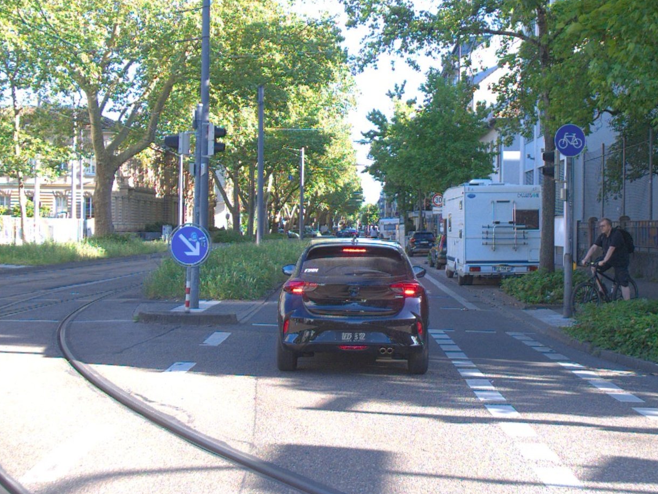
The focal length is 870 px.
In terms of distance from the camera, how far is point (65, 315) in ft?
52.7

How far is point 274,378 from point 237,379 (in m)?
0.41

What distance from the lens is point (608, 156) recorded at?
30826 millimetres

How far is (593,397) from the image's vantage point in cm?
858

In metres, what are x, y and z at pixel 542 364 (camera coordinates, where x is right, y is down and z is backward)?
(2.66, 1.40, -10.73)

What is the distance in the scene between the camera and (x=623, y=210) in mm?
28995

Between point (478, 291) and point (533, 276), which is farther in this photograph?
point (478, 291)

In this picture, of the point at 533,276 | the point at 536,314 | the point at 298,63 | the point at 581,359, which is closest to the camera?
the point at 581,359

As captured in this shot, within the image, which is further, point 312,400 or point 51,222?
point 51,222

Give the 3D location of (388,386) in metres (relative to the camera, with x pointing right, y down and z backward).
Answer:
(0.62, 1.38, -9.06)

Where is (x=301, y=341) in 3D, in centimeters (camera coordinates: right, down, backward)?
(-28, 92, -890)

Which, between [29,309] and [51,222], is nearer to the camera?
[29,309]

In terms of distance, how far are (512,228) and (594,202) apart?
12187 millimetres

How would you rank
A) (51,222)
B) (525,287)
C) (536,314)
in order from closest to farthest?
(536,314) < (525,287) < (51,222)

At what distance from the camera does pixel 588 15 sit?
16989mm

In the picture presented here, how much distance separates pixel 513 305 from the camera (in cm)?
1952

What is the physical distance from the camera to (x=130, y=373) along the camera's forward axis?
9.50 meters

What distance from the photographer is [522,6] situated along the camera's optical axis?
12.1 meters

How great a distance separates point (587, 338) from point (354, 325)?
5.09 m

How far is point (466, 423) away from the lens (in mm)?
7303

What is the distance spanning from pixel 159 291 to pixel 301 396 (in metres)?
10.9

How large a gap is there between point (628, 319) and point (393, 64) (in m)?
11.8

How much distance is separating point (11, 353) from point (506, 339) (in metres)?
7.07
